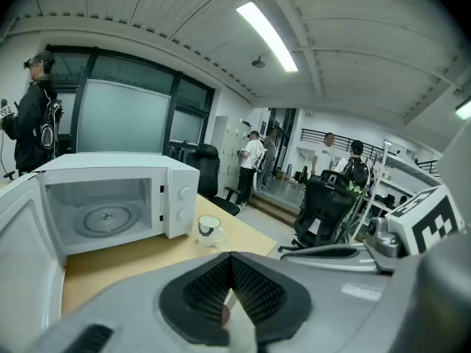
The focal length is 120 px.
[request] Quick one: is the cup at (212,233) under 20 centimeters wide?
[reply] yes
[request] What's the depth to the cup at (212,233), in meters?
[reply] about 0.382 meters
